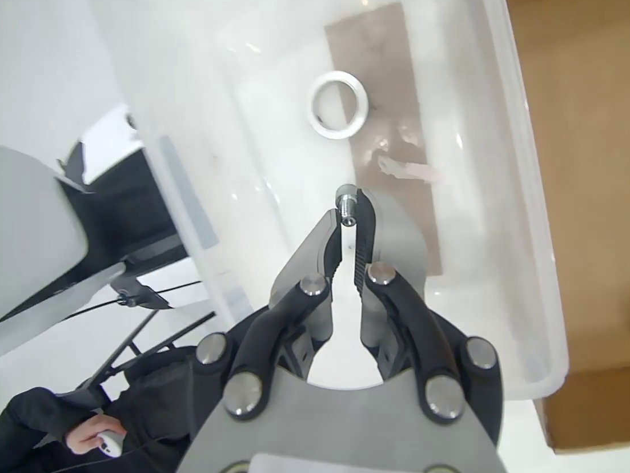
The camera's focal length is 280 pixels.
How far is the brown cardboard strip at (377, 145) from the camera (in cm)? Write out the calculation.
Real span: about 5.7 cm
Edges: (351, 151), (423, 136)
Apparent span = sqrt((423 - 351)^2 + (151 - 136)^2) = 74 px
Depth = focal length * real span / apparent span = 280 * 5.7 / 74 = 21.6 cm
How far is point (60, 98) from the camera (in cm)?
109.5
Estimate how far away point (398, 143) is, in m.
0.22
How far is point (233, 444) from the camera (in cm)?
5.1
